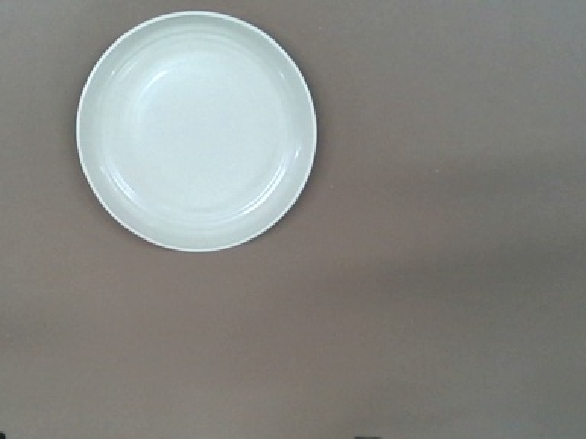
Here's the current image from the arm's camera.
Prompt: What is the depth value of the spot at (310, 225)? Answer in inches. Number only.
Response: 21.2

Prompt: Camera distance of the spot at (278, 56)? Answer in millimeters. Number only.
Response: 480

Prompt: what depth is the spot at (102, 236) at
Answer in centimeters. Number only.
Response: 51.9

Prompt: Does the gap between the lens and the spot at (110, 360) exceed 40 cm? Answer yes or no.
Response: yes

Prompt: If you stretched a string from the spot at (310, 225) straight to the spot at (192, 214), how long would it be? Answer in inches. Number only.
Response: 4.2

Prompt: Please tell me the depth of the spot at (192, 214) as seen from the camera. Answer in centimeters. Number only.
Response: 51.7

